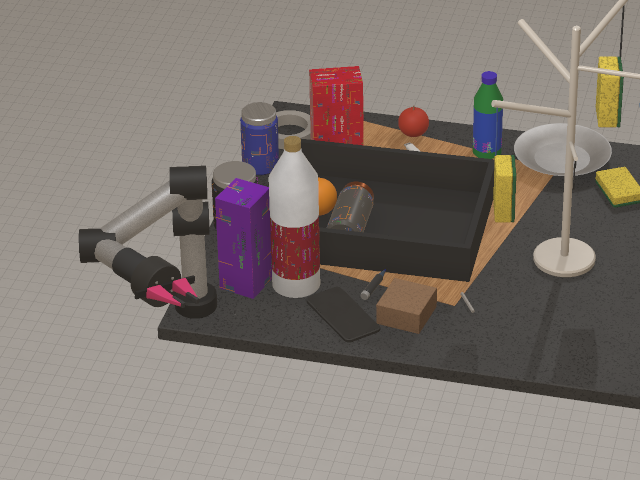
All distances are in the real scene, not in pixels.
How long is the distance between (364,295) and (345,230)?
0.443 feet

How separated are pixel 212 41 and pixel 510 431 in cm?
185.6

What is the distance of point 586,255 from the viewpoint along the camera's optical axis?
14.133ft

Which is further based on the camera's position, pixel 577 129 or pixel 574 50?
pixel 577 129

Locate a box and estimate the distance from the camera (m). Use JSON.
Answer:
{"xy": [244, 238], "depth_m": 4.168}

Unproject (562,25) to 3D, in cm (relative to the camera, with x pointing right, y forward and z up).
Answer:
(68.2, 657.0, 60.3)

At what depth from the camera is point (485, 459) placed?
504.7 cm

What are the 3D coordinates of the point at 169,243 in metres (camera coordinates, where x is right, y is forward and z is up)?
(-0.369, 5.731, -0.009)

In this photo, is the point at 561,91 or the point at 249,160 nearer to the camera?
the point at 249,160

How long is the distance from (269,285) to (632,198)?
73.1cm

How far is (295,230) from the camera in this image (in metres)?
4.15

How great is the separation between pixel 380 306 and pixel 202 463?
1.04 metres

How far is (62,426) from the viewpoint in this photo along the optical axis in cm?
516.2

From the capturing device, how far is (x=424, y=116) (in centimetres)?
464.5

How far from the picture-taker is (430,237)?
172.47 inches

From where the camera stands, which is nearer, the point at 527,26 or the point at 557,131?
the point at 527,26

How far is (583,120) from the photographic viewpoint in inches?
242.53

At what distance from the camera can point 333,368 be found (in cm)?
531.5
